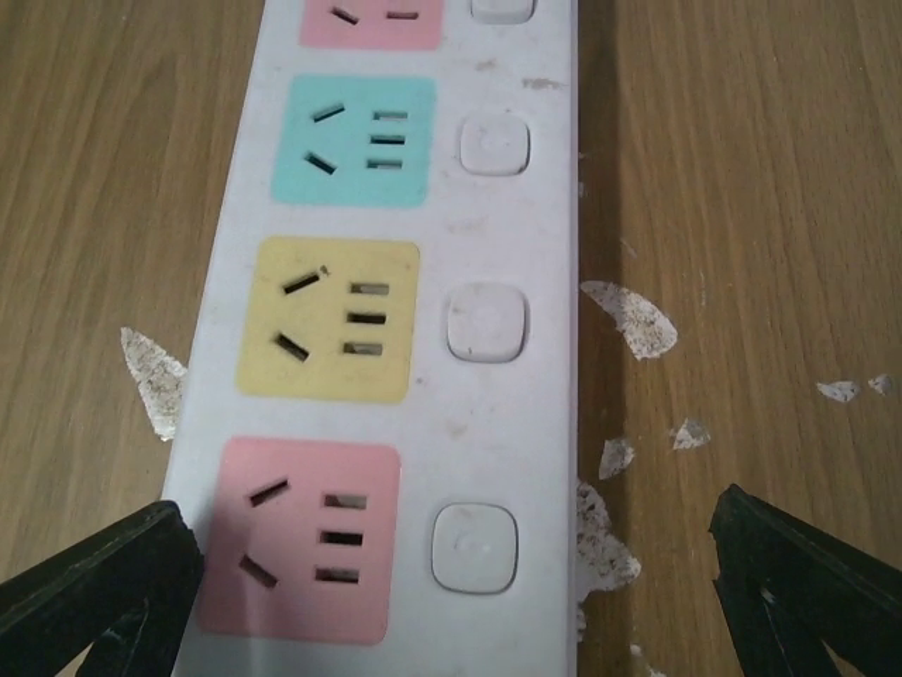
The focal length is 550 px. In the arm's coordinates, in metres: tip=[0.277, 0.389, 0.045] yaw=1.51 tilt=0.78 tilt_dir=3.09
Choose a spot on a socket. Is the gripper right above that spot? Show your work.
Socket: at (355, 144)
Going straight down, the gripper lands at: (456, 530)
Gap right in the picture: about -0.022 m
Gap up in the picture: about 0.080 m
Picture right, in the arm's axes = (cos(yaw), sin(yaw)) = (cos(1.51), sin(1.51)) = (0.061, 0.998)
Picture up, in the arm's axes = (-sin(yaw), cos(yaw)) = (-0.998, 0.061)
Move = gap right * picture right + gap up * picture up = -0.022 * (0.061, 0.998) + 0.080 * (-0.998, 0.061) = (-0.081, -0.017) m
New position = tip + move = (0.277, 0.389) + (-0.081, -0.017) = (0.196, 0.372) m
Distance to move = sqrt((-0.081)^2 + (-0.017)^2) = 0.083 m
Lined up (within 0.02 m)? 0.083 >= 0.02, so no
